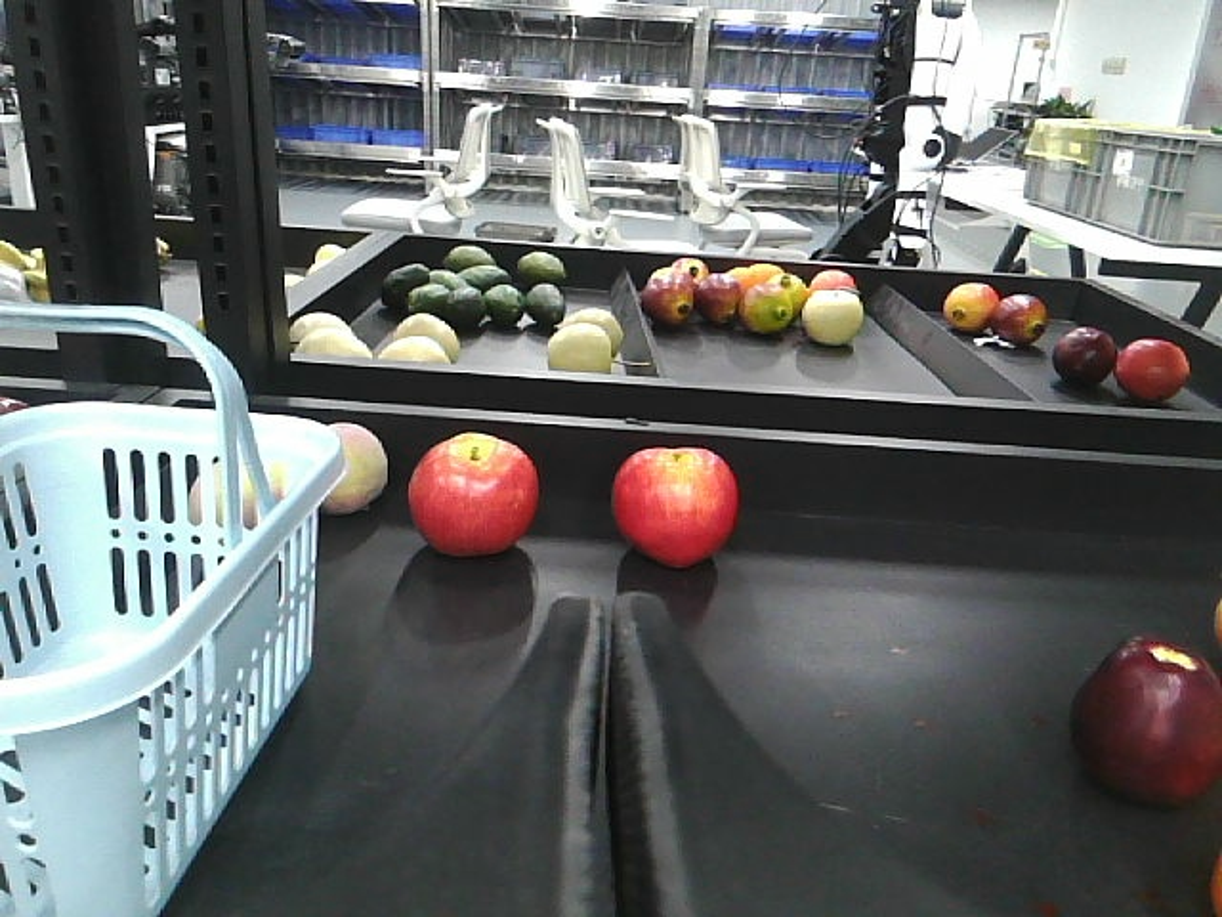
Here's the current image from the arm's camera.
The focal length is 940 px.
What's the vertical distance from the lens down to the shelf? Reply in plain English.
It's 36.0 cm up.

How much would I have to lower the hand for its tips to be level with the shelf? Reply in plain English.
The tips are 28.8 cm up.

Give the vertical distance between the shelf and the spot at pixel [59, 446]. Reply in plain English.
It's 13.3 cm up.

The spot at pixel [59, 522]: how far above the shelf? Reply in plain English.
It's 8.6 cm up.

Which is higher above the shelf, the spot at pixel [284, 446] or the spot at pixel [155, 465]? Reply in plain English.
The spot at pixel [284, 446] is higher.

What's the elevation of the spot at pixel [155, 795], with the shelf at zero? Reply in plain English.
It's 7.6 cm up.

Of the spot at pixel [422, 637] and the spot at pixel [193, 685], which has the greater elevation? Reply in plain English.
It's the spot at pixel [193, 685].

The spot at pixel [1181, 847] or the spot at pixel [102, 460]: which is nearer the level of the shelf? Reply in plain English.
It's the spot at pixel [1181, 847].

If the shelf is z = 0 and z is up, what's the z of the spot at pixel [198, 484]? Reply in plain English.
Its height is 10.5 cm.

